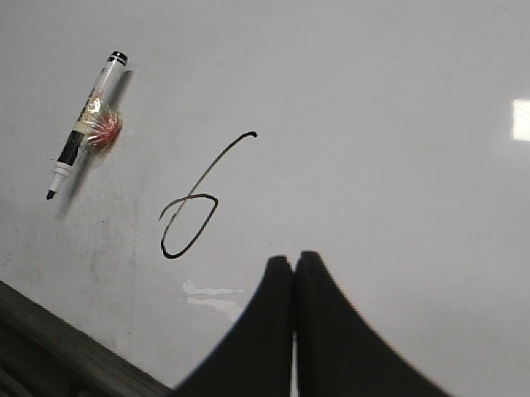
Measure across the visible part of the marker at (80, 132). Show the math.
Actual span ~ 14.1 cm
Edges: (45, 199), (122, 53)
Apparent span = sqrt((122 - 45)**2 + (199 - 53)**2) = 165 px
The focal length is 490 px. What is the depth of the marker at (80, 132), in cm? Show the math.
Distance from the camera = focal length * actual span / apparent span = 490 * 14.1 / 165 = 41.9 cm
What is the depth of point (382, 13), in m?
0.34
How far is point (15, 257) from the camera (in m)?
0.42
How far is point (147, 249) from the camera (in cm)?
34.8
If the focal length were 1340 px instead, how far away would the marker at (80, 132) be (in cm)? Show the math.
Distance from the camera = focal length * actual span / apparent span = 1340 * 14.1 / 165 = 114.5 cm
